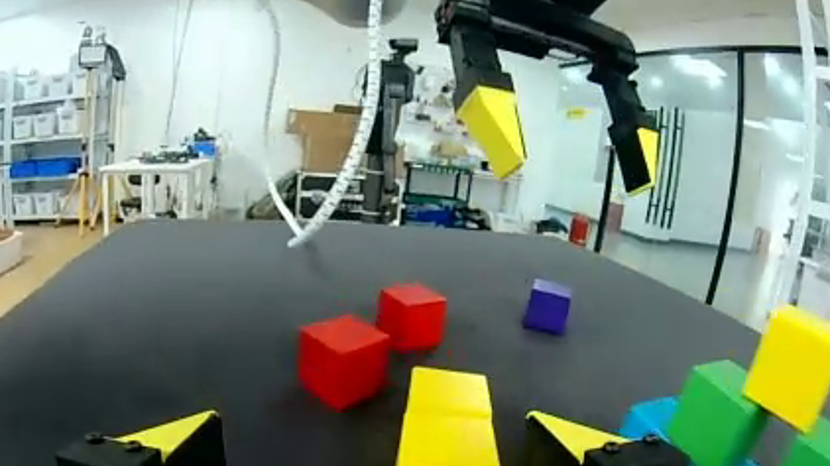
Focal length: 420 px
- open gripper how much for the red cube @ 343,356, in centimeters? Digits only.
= 4.0
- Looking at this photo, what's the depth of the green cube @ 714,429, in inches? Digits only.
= 3.9
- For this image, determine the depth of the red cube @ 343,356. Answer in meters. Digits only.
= 0.173
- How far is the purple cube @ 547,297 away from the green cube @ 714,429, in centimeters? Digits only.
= 18.7
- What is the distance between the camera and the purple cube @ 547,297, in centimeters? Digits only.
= 28.2
